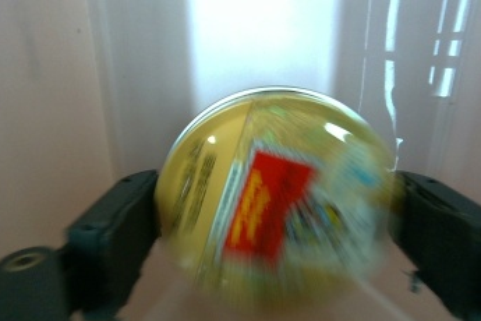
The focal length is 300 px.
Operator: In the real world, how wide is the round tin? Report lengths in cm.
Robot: 5
